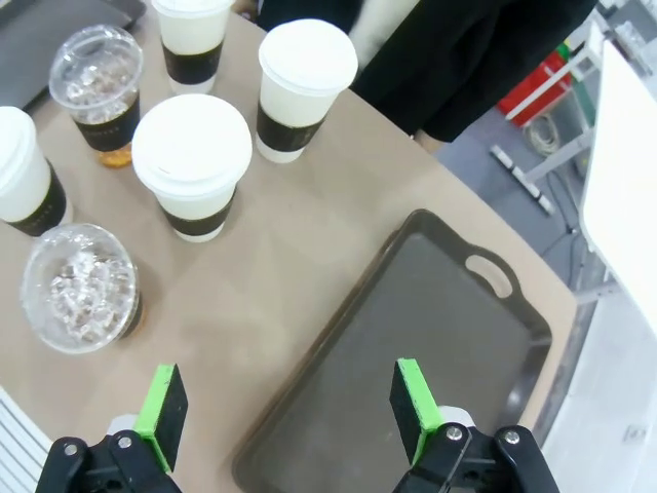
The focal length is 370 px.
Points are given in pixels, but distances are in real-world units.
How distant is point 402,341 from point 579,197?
232.2 centimetres

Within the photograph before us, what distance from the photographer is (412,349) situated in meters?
0.426

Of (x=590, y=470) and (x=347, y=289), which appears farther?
(x=590, y=470)

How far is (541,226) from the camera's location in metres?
1.858

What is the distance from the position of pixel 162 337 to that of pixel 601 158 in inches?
38.04

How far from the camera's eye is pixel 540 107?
6.054 ft

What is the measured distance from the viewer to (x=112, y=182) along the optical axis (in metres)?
0.375

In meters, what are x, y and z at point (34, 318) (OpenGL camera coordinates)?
(-0.197, -0.041, -0.192)

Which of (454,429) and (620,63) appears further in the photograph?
(620,63)

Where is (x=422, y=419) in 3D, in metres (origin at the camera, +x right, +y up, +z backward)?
(0.027, -0.046, -0.097)

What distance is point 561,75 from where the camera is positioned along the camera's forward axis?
59.52 inches

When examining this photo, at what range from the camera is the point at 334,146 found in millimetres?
468

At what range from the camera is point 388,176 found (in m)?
0.480

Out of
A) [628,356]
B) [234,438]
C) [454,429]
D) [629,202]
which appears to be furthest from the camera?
[628,356]

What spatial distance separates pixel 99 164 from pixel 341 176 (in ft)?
0.987

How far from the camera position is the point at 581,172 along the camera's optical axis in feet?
6.927

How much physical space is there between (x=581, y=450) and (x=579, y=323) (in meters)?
0.818

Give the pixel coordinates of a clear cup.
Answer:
[80, 293]
